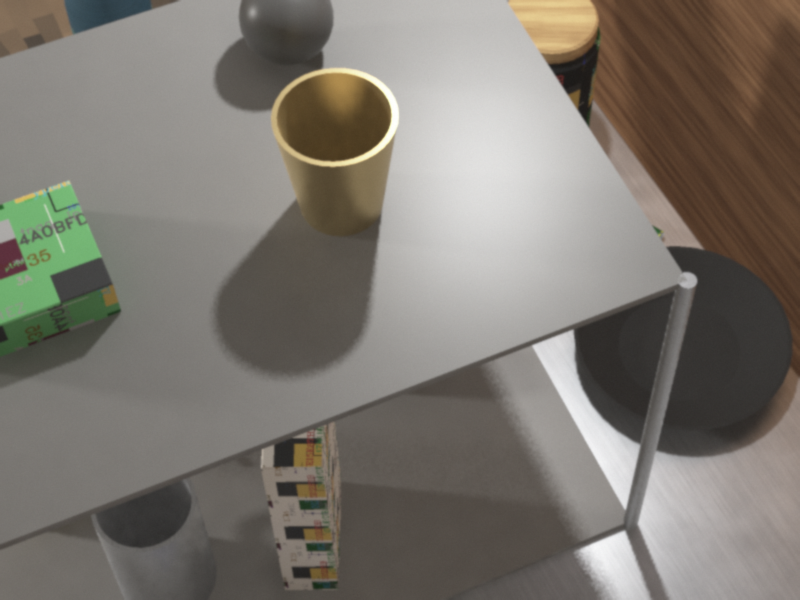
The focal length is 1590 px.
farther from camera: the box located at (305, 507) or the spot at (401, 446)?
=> the spot at (401, 446)
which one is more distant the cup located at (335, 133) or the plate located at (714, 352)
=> the plate
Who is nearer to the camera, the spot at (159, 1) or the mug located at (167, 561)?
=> the mug located at (167, 561)
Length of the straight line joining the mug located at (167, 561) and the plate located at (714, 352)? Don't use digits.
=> four hundred forty-nine millimetres
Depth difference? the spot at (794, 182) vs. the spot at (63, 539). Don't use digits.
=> two hundred thirty-four millimetres
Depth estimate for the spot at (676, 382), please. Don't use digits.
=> one thousand one hundred ninety-four millimetres
